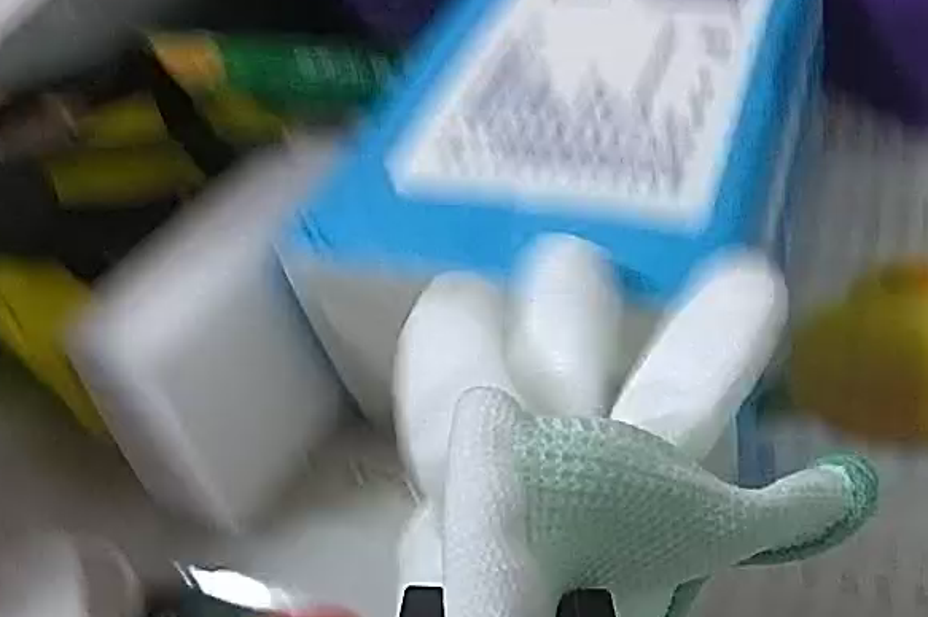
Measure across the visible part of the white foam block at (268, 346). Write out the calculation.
Real size: about 5.9 cm
Endpoints: (166, 229), (340, 428)
Size in pixels = sqrt((340 - 166)^2 + (428 - 229)^2) = 264 px
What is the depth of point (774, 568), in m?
0.19
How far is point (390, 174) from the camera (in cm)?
19.5
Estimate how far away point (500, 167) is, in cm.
19.0
